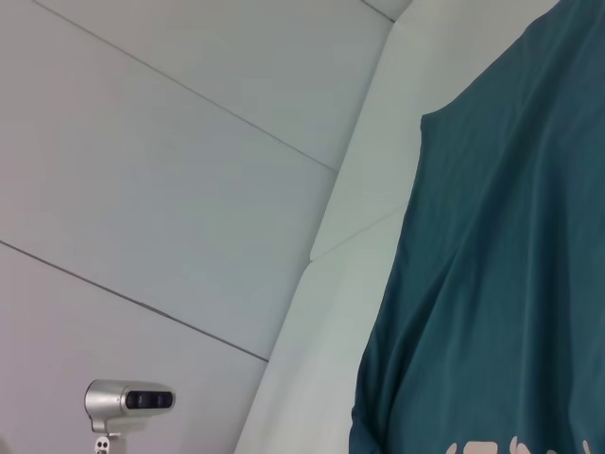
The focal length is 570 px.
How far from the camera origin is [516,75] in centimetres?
59.9

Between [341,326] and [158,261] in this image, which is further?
[158,261]

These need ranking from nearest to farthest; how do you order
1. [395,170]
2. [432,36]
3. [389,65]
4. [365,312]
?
[365,312] → [395,170] → [432,36] → [389,65]

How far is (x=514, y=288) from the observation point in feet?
1.425

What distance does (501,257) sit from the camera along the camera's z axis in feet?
1.539

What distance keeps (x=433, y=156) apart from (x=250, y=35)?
597 millimetres

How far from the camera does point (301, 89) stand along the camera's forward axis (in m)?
1.156

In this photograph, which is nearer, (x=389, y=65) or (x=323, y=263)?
(x=323, y=263)

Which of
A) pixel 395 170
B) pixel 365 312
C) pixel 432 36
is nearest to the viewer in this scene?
pixel 365 312

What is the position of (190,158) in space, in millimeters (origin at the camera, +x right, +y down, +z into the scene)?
(-210, -128, 1024)

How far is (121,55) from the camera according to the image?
1031 millimetres

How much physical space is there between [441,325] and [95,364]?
59.2 centimetres

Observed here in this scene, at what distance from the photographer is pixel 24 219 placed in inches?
34.97

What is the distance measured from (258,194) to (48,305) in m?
0.394

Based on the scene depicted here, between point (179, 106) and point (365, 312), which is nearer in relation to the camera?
point (365, 312)

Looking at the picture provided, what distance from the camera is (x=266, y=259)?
1024 millimetres

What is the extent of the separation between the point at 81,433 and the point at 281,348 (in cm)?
31.8

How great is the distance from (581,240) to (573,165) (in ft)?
0.251

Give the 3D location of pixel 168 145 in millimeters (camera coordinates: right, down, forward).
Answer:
(-246, -150, 1015)

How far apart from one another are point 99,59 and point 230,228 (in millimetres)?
373

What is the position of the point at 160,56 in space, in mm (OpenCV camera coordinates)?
(-271, -318, 1058)

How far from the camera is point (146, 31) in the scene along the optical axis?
41.76 inches

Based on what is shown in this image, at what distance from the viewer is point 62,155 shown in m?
0.939
